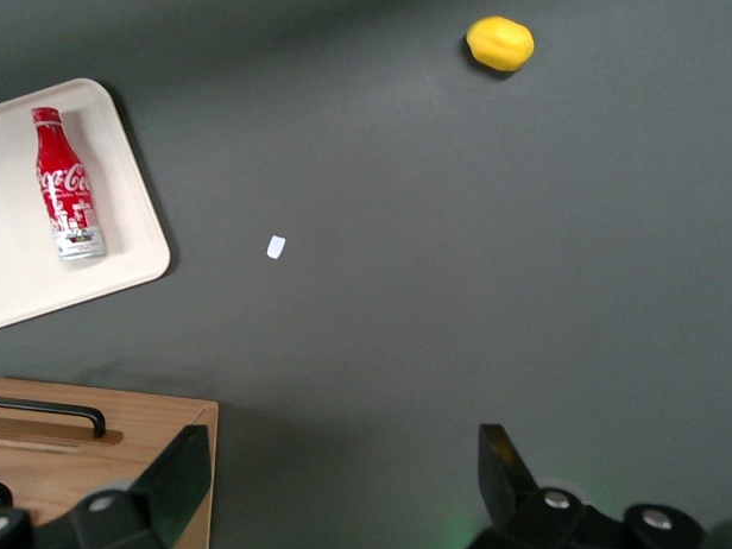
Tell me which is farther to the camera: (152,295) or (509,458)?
(152,295)

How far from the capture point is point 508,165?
61.4 cm

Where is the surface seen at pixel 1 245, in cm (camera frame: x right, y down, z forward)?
(-49.5, -4.0, 61.8)

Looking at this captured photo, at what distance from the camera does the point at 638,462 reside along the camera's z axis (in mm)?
681

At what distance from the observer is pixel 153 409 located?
0.61 meters

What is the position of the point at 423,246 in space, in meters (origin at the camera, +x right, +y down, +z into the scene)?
(0.079, -0.038, 0.628)

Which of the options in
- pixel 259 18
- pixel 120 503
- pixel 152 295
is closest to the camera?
pixel 120 503

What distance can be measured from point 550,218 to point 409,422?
1.154ft

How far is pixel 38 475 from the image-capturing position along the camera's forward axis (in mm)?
448

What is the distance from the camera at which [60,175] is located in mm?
559

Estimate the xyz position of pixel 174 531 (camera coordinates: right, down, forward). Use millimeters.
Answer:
(-49, 66, 117)

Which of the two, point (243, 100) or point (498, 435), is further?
point (243, 100)

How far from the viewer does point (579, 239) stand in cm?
63.1

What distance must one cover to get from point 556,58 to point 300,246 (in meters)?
0.42

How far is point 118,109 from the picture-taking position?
1.958 feet

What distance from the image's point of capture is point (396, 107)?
0.60 metres

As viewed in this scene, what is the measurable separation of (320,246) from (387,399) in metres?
0.24

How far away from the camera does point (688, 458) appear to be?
682mm

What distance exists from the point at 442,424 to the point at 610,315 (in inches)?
11.28

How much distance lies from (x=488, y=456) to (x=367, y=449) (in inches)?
23.09

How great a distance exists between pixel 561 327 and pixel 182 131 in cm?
58.5

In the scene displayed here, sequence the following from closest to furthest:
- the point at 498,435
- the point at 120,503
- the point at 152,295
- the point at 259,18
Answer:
the point at 120,503 < the point at 498,435 < the point at 259,18 < the point at 152,295
